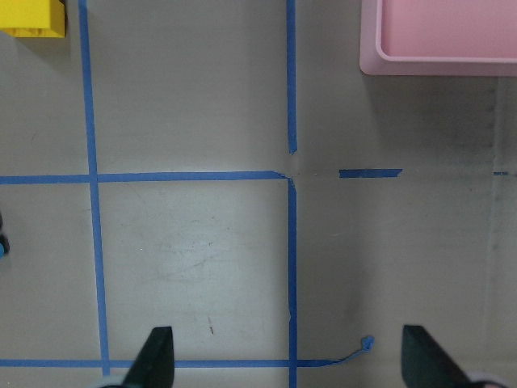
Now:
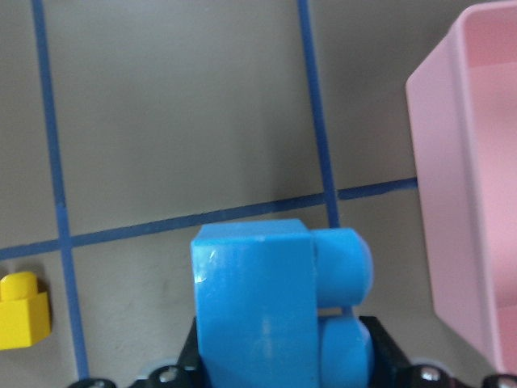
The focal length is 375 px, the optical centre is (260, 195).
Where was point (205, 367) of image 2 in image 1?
on the gripper
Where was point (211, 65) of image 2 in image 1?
out of view
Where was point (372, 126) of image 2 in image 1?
out of view
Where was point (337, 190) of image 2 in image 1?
out of view
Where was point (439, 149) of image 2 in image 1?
out of view
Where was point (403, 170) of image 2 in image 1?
out of view
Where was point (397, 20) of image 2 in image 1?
out of view
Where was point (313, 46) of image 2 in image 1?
out of view
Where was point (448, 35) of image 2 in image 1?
out of view
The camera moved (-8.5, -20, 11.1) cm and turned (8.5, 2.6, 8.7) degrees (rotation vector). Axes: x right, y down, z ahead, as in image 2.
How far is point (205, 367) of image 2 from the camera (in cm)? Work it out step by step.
Match in image 1: it moves with the camera, so can't triangulate
Depth by eye ≈ 12.4 cm
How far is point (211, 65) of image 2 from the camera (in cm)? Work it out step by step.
Match in image 1: out of view, so can't triangulate
Depth by eye ≈ 34.4 cm
